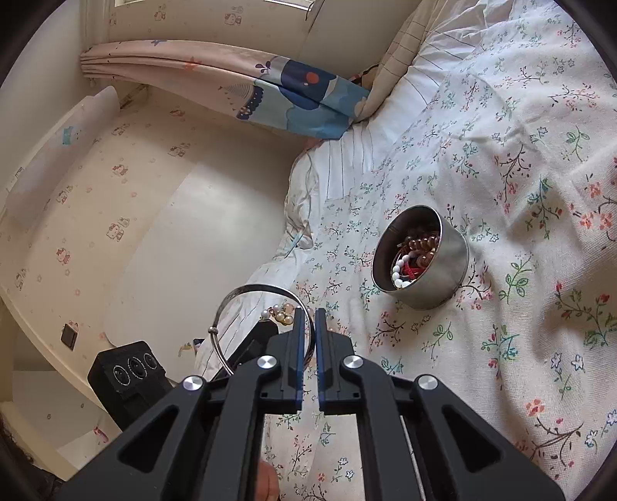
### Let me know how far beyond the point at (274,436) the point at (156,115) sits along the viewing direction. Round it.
The point at (156,115) is more remote from the camera than the point at (274,436) by 75 centimeters.

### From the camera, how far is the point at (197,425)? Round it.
Relative to the camera, the point at (197,425) sits at a depth of 5 centimeters.

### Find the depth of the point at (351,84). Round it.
The scene depth at the point at (351,84) is 71 centimeters.

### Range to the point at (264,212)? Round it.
The point at (264,212) lies at roughly 104 centimeters from the camera.

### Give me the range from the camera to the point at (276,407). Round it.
Looking through the camera, the point at (276,407) is about 7 centimeters away.

